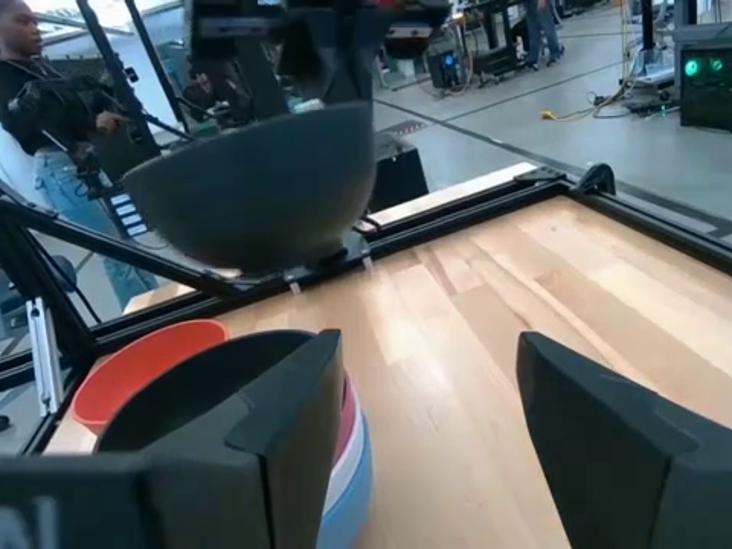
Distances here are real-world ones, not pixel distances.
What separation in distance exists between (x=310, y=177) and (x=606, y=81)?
5.317 meters

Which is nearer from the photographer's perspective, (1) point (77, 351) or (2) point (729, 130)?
(1) point (77, 351)

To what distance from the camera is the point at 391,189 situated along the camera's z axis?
103.33 inches

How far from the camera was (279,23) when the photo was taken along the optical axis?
323 millimetres

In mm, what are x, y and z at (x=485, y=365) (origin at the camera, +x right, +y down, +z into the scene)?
(111, 84, 449)

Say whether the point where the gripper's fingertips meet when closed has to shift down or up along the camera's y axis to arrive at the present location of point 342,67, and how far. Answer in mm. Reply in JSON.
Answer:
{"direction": "up", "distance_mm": 154}

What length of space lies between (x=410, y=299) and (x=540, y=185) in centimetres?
30.7

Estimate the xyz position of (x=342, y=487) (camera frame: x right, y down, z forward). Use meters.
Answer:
(-0.013, 0.118, 0.274)

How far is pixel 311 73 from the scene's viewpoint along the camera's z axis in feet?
1.122

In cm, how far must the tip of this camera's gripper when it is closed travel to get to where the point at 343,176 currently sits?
16.4

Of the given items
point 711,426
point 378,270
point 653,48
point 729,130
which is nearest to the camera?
point 711,426

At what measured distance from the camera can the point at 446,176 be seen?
3701 millimetres

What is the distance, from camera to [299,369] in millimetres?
83

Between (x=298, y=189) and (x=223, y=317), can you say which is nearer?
(x=298, y=189)

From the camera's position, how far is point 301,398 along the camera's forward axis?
72mm

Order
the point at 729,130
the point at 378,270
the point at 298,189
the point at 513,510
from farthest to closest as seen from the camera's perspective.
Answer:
1. the point at 729,130
2. the point at 378,270
3. the point at 513,510
4. the point at 298,189

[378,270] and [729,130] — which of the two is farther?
[729,130]

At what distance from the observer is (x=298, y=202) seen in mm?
244

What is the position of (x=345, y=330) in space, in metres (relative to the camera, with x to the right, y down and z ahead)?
(-0.023, 0.065, 0.577)

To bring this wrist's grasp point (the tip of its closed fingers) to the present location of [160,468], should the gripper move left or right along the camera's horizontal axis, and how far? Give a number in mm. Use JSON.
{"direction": "left", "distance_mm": 31}

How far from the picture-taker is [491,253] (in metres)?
0.633

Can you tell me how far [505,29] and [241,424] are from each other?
6.255 metres

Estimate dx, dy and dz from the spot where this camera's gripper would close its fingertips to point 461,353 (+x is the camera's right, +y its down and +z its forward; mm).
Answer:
(77, 58, 367)

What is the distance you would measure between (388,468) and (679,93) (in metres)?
4.049

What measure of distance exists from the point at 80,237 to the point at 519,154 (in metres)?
3.552

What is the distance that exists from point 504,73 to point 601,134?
7.977ft

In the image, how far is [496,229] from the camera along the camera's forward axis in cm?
69.2
